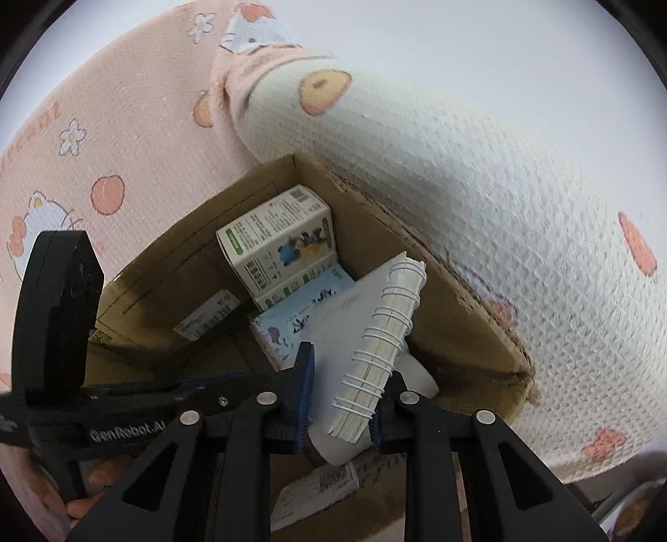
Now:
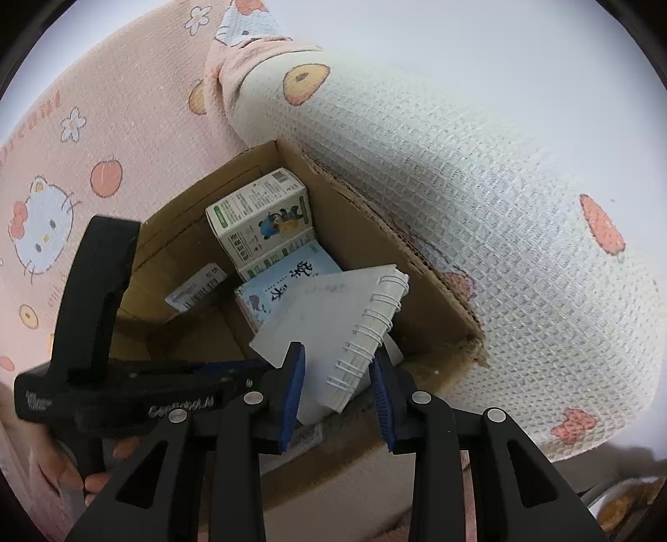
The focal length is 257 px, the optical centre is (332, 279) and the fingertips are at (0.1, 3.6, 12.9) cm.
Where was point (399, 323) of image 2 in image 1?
[436, 355]
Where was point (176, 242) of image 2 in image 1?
[184, 267]
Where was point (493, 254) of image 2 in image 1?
[541, 283]
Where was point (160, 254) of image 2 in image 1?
[167, 280]
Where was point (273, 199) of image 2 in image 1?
[294, 221]
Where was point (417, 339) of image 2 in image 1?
[456, 371]
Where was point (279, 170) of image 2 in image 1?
[297, 187]
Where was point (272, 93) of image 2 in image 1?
[287, 102]
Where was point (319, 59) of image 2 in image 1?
[337, 66]
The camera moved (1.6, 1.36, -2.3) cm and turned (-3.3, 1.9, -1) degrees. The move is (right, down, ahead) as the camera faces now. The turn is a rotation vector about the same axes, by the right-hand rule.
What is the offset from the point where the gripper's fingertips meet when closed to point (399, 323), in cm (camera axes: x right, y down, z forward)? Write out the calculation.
Same point in image 1: (436, 355)
Lens distortion: too large to triangulate
Depth: about 19.8 cm
Right of the camera: about 5.4 cm
Down from the camera: about 3.5 cm
Offset = (right, down, depth) - fingertips = (5.4, 3.5, 19.8) - (0.1, 3.6, 12.9) = (5.3, -0.1, 6.9) cm
Between the fingers? no
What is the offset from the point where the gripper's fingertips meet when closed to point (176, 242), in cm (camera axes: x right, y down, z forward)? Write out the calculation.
Same point in image 1: (184, 267)
Lens distortion: too large to triangulate
Depth: about 21.5 cm
Right of the camera: about -15.3 cm
Down from the camera: about -3.6 cm
Offset = (right, down, depth) - fingertips = (-15.3, -3.6, 21.5) - (0.1, 3.6, 12.9) = (-15.4, -7.2, 8.6) cm
Between the fingers? no
